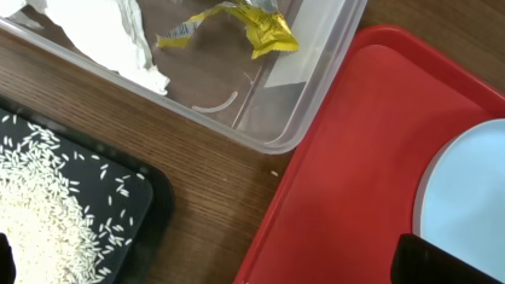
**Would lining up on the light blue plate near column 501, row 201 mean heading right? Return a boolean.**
true

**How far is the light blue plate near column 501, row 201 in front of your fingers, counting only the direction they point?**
about 0.215 m

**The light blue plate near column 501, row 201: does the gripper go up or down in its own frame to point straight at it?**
down

